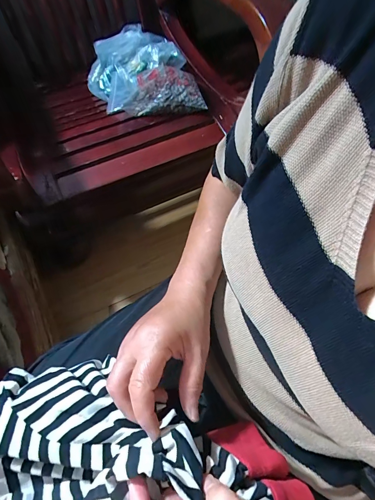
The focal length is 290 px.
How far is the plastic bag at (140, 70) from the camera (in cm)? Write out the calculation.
Opposite edges: (87, 86), (198, 86)
True span: about 28.0 cm
Apparent span = 198 - 87 = 111 px
Depth = focal length * true span / apparent span = 290 * 28.0 / 111 = 73.2 cm
